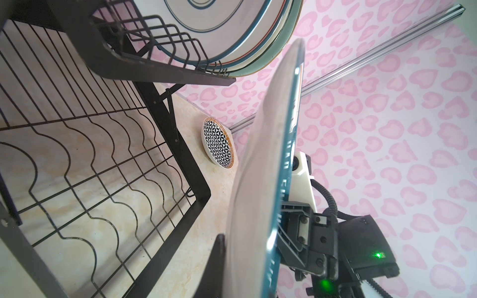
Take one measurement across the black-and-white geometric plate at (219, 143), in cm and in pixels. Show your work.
Physical span ≈ 19.9 cm
Edge pixels: (212, 117), (223, 168)
Span in pixels = √((223 - 212)² + (168 - 117)²) = 52 px
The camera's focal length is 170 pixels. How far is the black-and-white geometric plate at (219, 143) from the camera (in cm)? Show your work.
Depth = focal length × physical span / span in pixels = 170 × 19.9 / 52 = 65.1 cm
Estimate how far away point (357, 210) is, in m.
0.63
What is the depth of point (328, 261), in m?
0.07
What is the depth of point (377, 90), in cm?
66.6
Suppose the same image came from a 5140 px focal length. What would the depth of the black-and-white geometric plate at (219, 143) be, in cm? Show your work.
Depth = focal length × physical span / span in pixels = 5140 × 19.9 / 52 = 1967.0 cm
